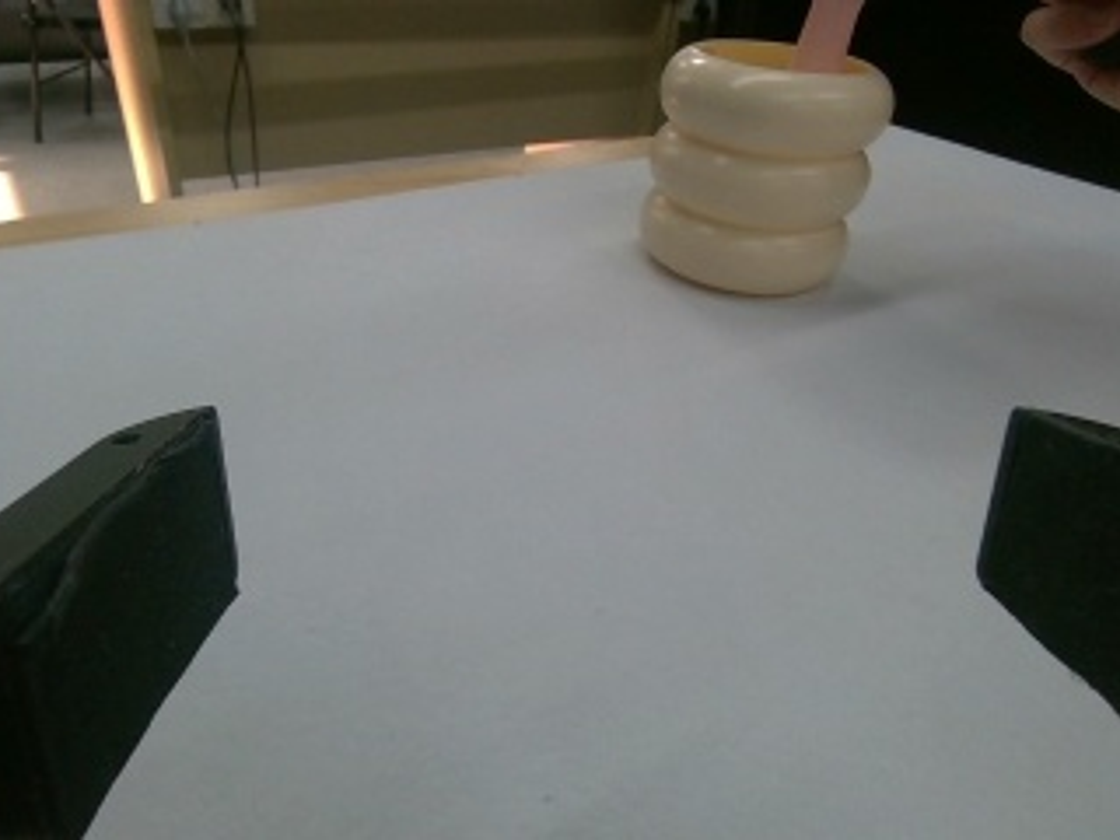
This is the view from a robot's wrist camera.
(1) Does the cup have a width larger than 2 inches?
Solution: Yep
(2) Depth of the pink handle from the viewer? Use a full sentence.
Solution: The pink handle lies at roughly 13 inches from the camera.
